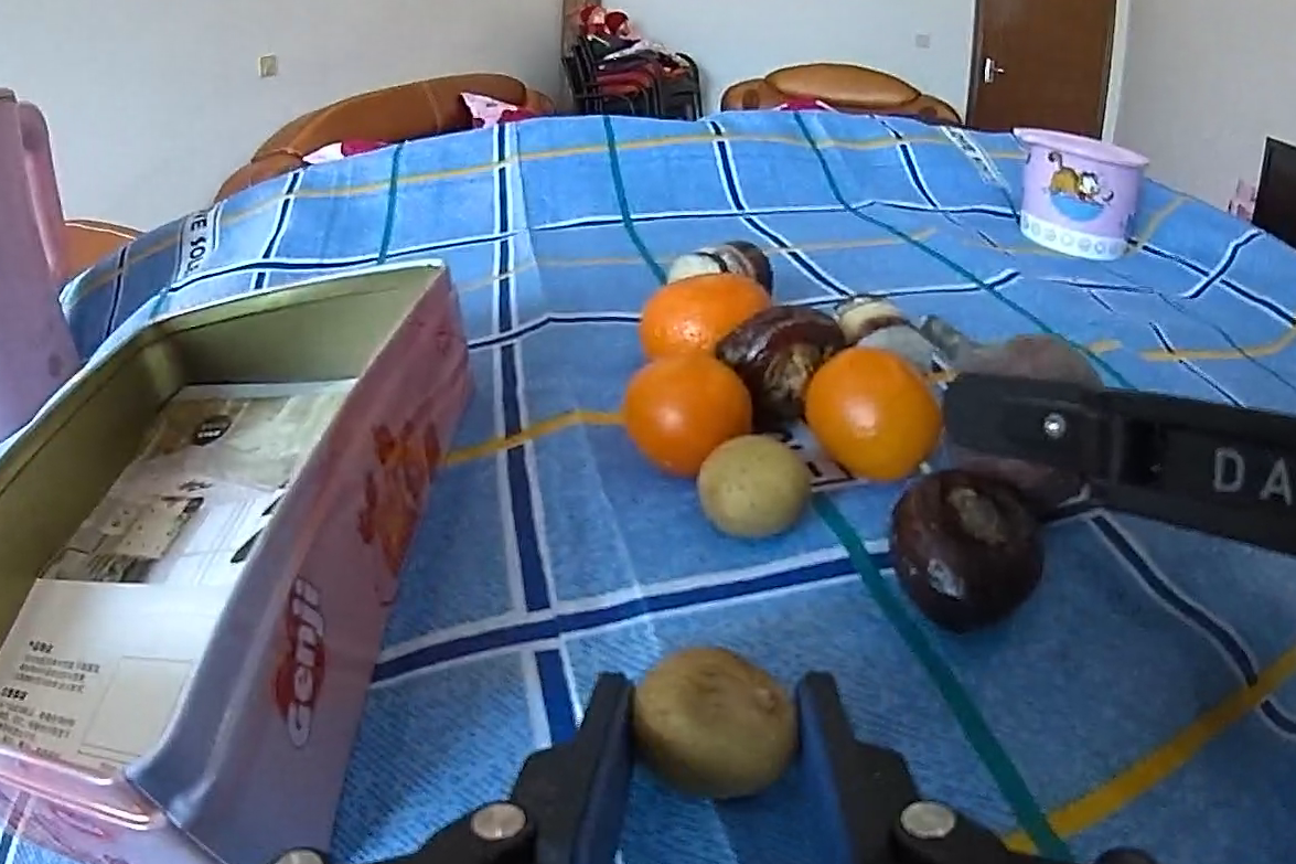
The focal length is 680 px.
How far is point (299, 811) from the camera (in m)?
0.09
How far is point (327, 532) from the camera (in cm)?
12.0
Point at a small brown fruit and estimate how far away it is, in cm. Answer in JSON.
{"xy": [715, 735], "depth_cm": 10.2}
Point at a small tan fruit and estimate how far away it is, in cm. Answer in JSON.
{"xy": [753, 487], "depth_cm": 15.9}
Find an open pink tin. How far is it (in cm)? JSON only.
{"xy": [183, 542], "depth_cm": 16.2}
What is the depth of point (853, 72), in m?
3.18
